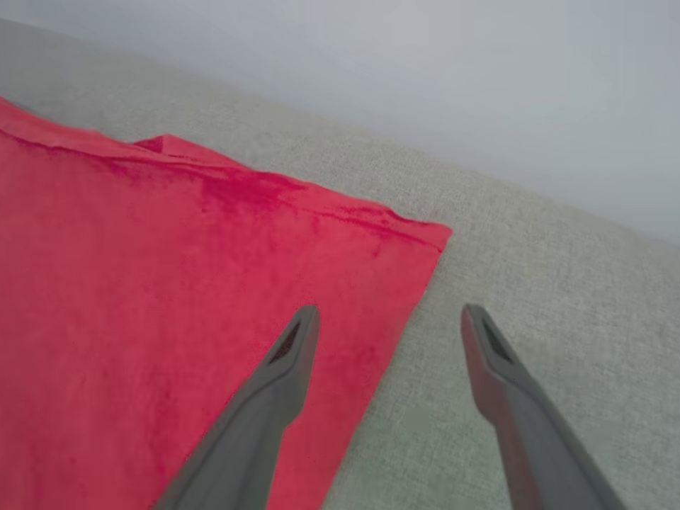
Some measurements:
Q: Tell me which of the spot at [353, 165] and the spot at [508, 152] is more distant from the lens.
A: the spot at [508, 152]
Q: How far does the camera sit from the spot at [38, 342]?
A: 7.2 inches
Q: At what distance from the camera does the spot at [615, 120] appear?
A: 11.0 inches
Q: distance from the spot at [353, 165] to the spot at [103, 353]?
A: 6.8 inches
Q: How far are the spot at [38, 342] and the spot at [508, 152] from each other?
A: 15.9 inches
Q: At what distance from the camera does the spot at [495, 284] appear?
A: 7.6 inches
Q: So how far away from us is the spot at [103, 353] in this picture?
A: 7.1 inches
